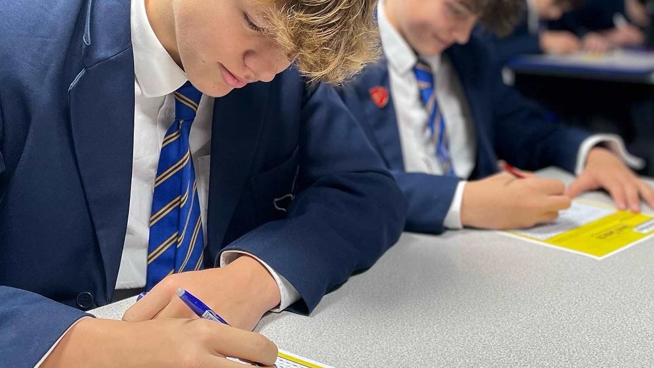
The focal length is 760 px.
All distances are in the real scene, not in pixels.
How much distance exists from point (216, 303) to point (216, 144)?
0.31m

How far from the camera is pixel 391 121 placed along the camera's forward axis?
1618 mm

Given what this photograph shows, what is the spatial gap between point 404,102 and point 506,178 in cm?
40

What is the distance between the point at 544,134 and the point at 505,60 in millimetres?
1647

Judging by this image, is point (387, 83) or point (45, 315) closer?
point (45, 315)

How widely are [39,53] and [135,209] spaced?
25cm

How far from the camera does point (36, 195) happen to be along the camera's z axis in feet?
3.22

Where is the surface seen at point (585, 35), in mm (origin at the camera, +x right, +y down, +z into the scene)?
(1523, -877, 4489)

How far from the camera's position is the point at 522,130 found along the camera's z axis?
1.86m

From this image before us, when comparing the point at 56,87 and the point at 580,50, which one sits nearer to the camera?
the point at 56,87

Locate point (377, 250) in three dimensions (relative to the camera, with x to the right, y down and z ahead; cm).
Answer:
(7, 10, 112)

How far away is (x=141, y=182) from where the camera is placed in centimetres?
107

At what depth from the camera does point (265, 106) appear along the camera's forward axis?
3.80ft

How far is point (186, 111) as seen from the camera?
1.07 m

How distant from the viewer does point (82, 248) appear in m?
1.04

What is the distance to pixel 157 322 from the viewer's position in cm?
76

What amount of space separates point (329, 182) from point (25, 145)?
44 centimetres

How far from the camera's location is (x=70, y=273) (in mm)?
1046

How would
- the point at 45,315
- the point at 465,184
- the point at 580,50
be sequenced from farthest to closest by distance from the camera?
the point at 580,50
the point at 465,184
the point at 45,315

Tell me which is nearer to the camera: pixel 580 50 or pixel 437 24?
pixel 437 24

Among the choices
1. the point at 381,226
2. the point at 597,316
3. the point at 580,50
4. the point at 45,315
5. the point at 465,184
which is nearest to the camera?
the point at 45,315

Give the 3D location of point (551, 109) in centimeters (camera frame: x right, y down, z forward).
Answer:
(99, -33, 334)

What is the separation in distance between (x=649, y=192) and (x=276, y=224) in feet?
2.62
